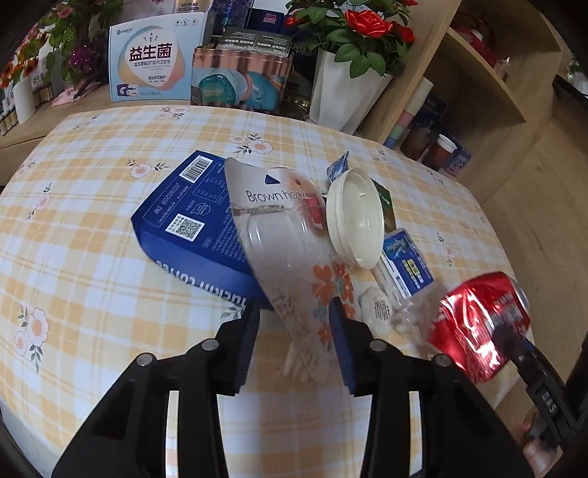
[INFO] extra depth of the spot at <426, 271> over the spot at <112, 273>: 0.049 m
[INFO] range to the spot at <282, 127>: 0.379 m
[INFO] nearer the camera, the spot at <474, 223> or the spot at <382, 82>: the spot at <382, 82>
